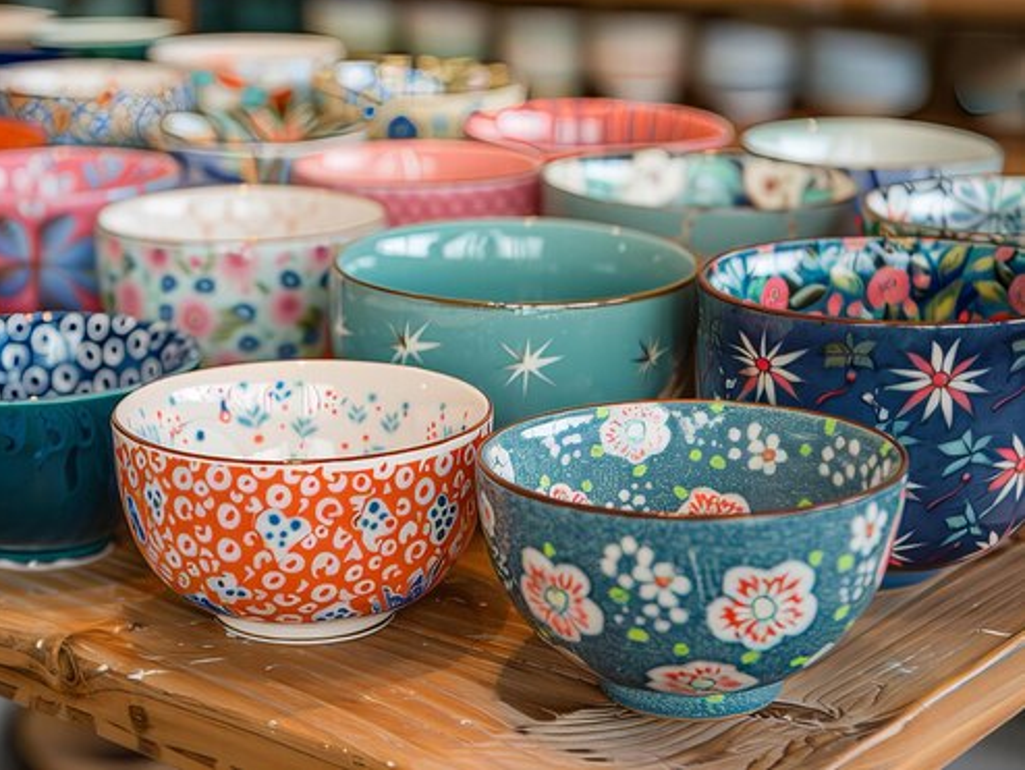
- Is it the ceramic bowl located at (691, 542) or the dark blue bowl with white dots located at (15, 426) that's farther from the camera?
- The dark blue bowl with white dots
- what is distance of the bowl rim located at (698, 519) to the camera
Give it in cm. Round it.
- 79cm
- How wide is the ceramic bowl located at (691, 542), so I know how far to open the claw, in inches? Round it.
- 5in
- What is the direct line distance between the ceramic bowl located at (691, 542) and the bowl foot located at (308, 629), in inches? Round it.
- 6in
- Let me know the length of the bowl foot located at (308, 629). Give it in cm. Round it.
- 5cm
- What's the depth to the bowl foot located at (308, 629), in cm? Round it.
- 90cm
